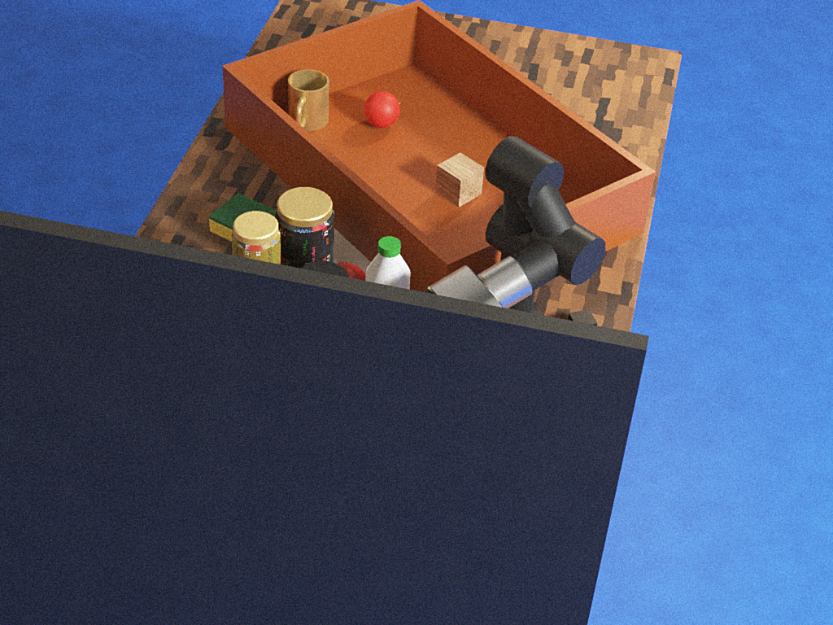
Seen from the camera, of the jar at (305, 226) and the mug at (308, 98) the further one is the mug.
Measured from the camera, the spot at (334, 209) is 2.23 metres away.
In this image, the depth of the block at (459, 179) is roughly 2.27 metres.
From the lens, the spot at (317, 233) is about 2.08 metres away.
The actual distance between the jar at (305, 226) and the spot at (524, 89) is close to 0.51 metres.
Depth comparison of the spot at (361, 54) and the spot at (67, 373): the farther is the spot at (361, 54).
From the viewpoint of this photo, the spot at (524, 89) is 2.37 metres away.
